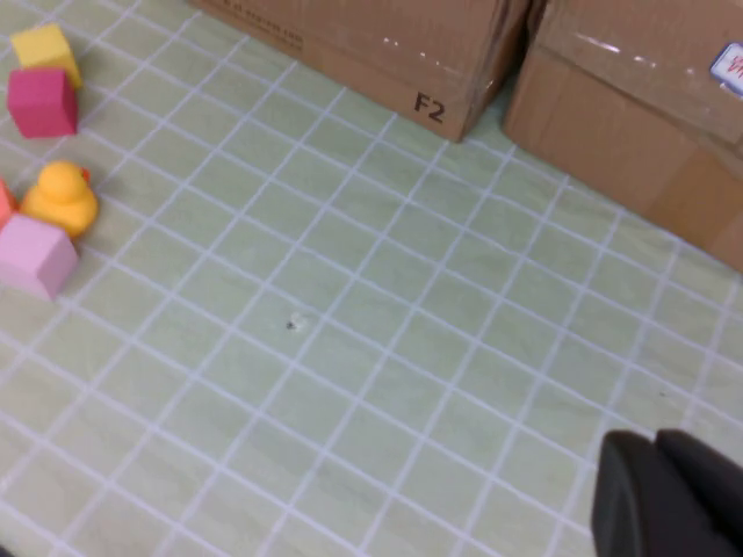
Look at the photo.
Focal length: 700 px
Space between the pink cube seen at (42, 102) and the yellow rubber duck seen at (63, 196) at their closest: 5.7 centimetres
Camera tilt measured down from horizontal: 59°
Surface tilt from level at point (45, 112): 89°
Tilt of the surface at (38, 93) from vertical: 84°
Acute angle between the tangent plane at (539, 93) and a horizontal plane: 86°
